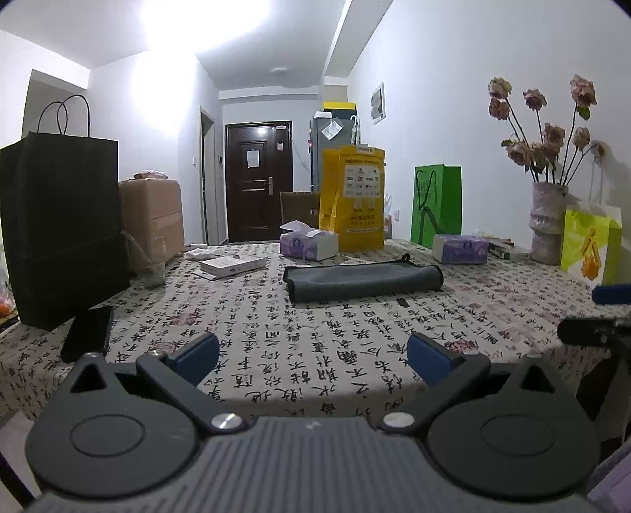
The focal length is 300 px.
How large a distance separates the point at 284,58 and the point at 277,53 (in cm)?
17.7

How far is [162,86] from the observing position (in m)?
2.496

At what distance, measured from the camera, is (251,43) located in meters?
2.743

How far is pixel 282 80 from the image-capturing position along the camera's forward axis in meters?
4.013

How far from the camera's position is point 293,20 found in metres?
2.287

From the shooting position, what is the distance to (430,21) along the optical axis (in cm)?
123.8

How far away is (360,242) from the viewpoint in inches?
34.32

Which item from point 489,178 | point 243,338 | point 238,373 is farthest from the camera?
point 489,178

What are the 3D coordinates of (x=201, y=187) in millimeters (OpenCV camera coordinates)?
(-1504, -1010, 3631)

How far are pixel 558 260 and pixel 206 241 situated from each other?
3.947m

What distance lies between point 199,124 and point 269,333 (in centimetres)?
383.6

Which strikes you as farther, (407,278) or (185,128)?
(185,128)

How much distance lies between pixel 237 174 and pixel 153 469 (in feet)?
16.998

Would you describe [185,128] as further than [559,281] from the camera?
Yes

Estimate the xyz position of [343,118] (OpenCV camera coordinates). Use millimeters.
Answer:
(351, -1758, 3253)

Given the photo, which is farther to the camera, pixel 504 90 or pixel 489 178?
pixel 489 178

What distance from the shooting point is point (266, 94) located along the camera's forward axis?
4351mm

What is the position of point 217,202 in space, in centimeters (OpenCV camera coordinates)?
(-155.4, -98.2, 450.3)

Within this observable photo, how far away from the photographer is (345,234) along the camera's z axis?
844mm

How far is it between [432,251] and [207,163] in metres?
4.010

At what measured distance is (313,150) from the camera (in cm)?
336.0

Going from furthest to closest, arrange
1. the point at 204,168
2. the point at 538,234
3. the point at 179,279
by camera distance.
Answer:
the point at 204,168
the point at 538,234
the point at 179,279

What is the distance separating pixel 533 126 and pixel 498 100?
0.291 meters
